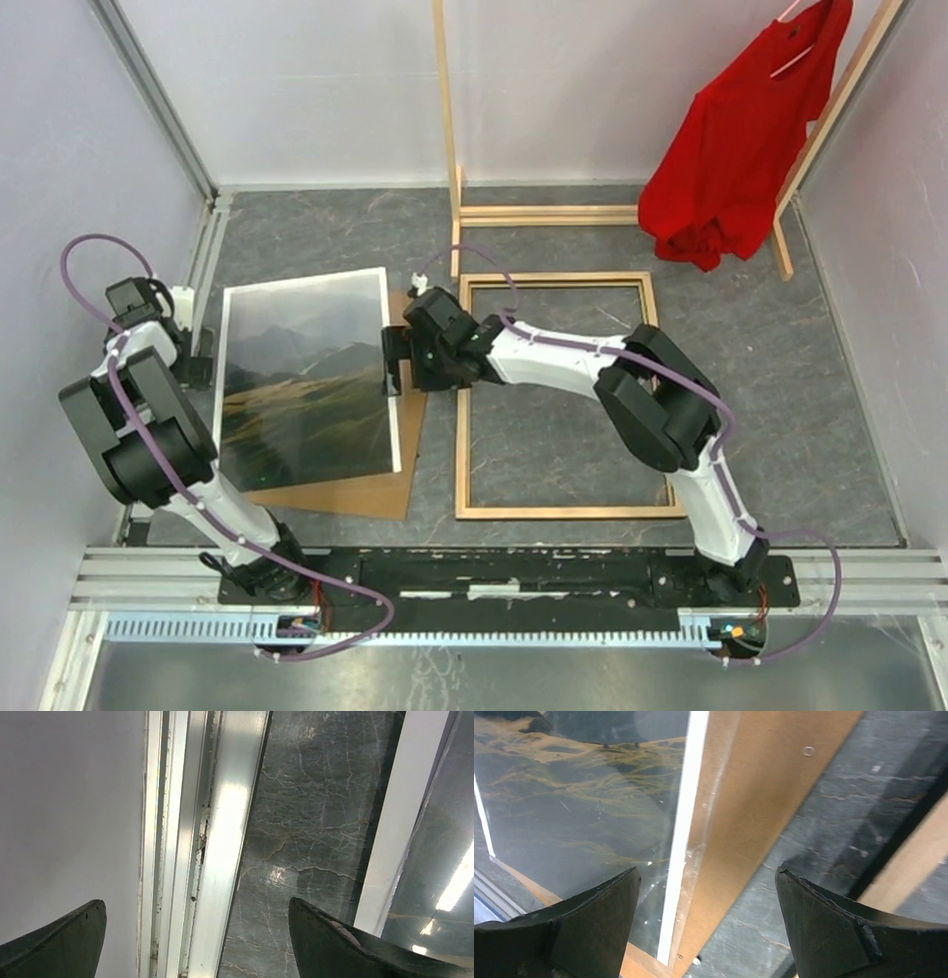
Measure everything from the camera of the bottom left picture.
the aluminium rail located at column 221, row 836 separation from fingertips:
4.2 centimeters
